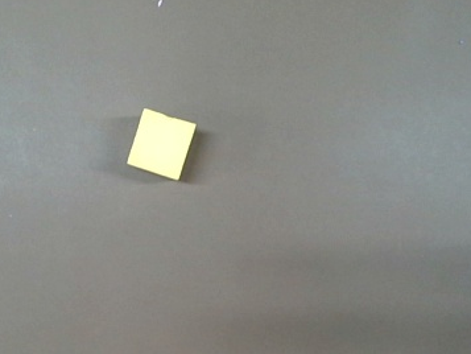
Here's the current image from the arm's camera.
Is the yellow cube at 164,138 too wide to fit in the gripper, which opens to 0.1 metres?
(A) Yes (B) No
(B) No
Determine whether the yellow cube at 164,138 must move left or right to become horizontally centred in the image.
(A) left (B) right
(B) right
